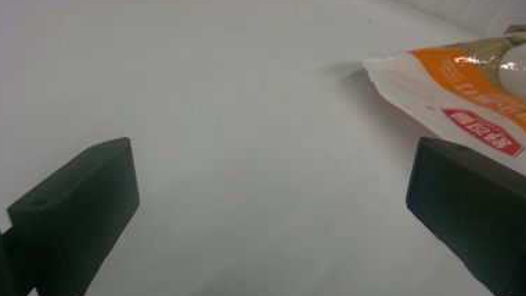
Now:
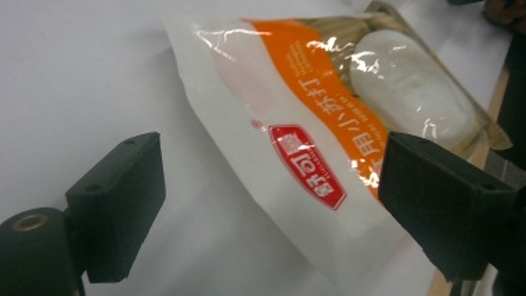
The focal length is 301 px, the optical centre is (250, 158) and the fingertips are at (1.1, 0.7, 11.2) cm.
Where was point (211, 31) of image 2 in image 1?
[379, 59]
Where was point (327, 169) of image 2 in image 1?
[502, 130]
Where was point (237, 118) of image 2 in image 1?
[416, 104]
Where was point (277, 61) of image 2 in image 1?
[433, 74]
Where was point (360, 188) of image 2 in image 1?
out of view
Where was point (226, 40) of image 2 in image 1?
[392, 63]
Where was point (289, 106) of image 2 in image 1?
[451, 100]
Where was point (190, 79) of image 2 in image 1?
[377, 84]
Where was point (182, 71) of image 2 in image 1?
[372, 79]
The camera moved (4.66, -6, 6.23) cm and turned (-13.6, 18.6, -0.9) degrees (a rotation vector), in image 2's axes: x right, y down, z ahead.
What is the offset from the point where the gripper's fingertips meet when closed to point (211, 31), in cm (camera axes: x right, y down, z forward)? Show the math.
In image 1: (379, 59)
Lens distortion: small
With the camera's turn undone = (379, 59) rotated by (13.6, -18.6, 0.9) degrees = (284, -15)
Shift in x = 284 - 211 = 73 px
Pixels from centre = 284 - 250 = 34 px
Depth = (focal length × move right - pixels from centre × move ahead) / shift = (301 × 4.66 - 34 × 6.23) / 73 = (1402.66 - 211.82) / 73 = 1190.84 / 73 = 16.3 cm
Right of the camera = (x - centre x) × depth / focal length = (211 - 250) × 16.3 / 301 = -2.1 cm
Down from the camera = (y - centre y) × depth / focal length = (31 - 158) × 16.3 / 301 = -6.9 cm
Offset = (right, down, depth) - fingertips = (-2.1, -6.9, 16.3) - (1.1, 0.7, 11.2) = (-3.2, -7.6, 5.1) cm
If I closed now, would that point be between the fingertips? no
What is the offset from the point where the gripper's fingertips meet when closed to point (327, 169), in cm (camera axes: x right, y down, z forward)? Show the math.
In image 1: (502, 130)
Lens distortion: small
With the camera's turn undone = (502, 130) rotated by (13.6, -18.6, 0.9) degrees = (375, 69)
Shift in y = 69 - 169 = -100 px
Pixels from centre = 69 - 158 = -89 px
Depth = (focal length × move down - pixels from centre × move ahead) / shift = (301 × (-6) - (-89) × 6.23) / (-100) = (-1806 - (-554.47)) / (-100) = -1251.53 / (-100) = 12.5 cm
Right of the camera = (x - centre x) × depth / focal length = (327 - 250) × 12.5 / 301 = 3.2 cm
Down from the camera = (y - centre y) × depth / focal length = (169 - 158) × 12.5 / 301 = 0.5 cm
Offset = (right, down, depth) - fingertips = (3.2, 0.5, 12.5) - (1.1, 0.7, 11.2) = (2.1, -0.2, 1.3) cm
If I closed now, would that point be between the fingertips? maybe
